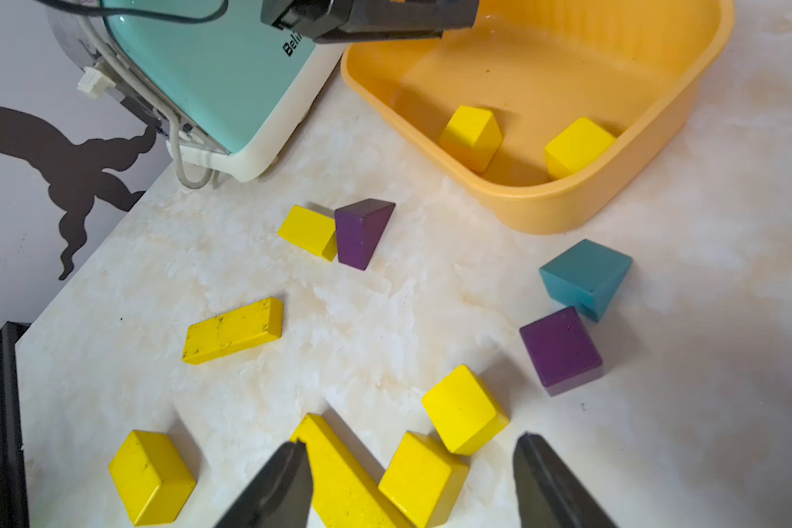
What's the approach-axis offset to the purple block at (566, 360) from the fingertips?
I'd say 3.1 in.

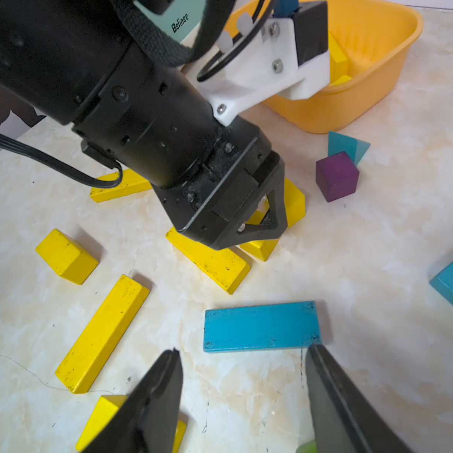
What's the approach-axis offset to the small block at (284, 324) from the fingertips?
I'd say 3.0 in.

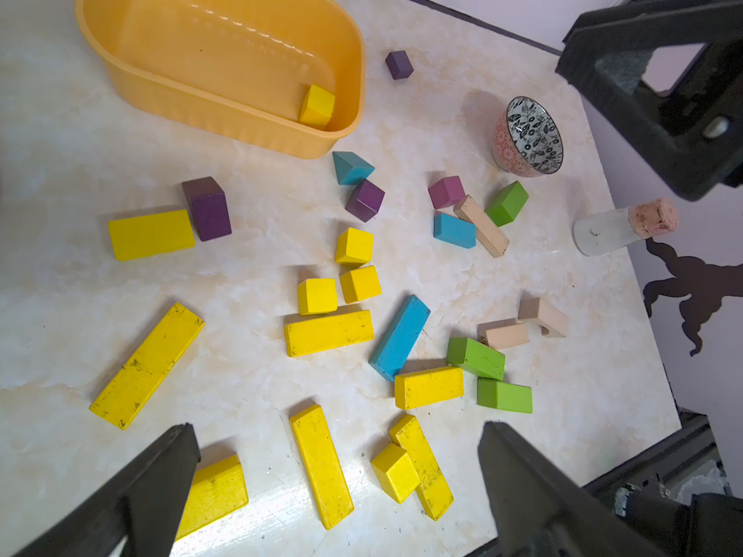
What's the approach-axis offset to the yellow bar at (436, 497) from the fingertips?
I'd say 4.7 in.

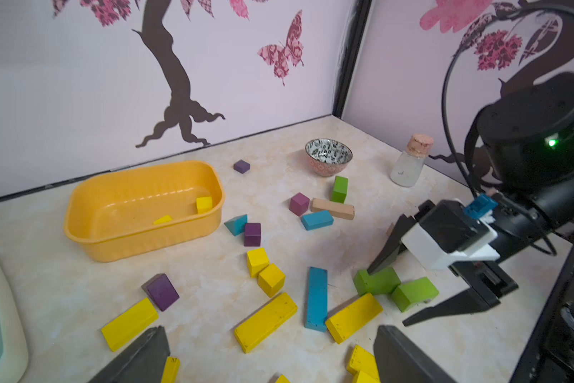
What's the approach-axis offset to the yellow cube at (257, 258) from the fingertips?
I'd say 9.6 in.

